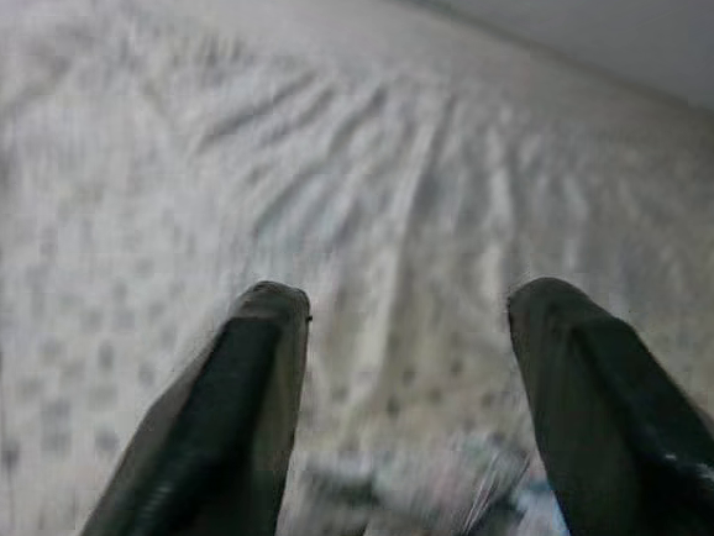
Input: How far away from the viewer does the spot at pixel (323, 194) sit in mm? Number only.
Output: 319
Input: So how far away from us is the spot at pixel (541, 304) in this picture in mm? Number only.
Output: 89
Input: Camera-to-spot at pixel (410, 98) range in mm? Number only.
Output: 555
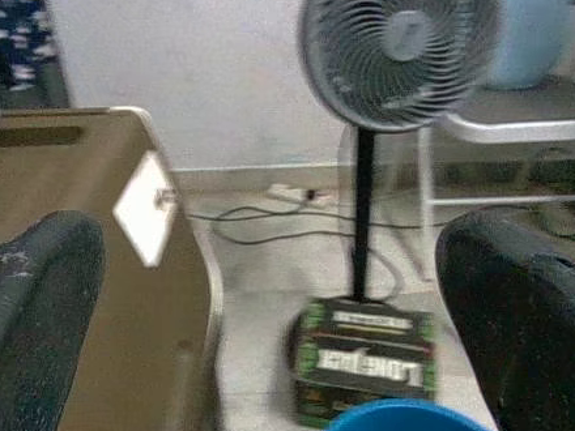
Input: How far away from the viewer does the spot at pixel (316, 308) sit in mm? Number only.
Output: 978
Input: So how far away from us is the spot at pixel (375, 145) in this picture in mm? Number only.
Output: 873
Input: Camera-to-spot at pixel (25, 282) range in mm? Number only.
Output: 65
